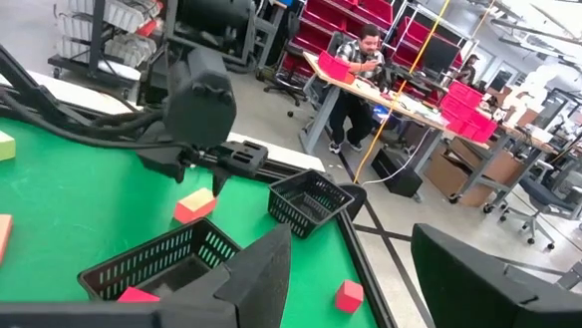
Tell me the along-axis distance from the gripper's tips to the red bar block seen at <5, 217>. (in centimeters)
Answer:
20.5
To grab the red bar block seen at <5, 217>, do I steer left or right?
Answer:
left
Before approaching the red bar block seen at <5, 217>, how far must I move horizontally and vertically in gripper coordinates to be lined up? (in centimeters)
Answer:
34.4 left / 9.9 down
